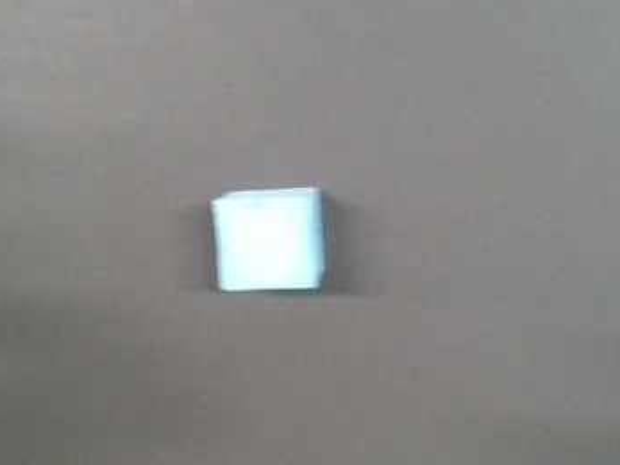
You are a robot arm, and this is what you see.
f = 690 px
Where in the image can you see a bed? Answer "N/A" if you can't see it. N/A
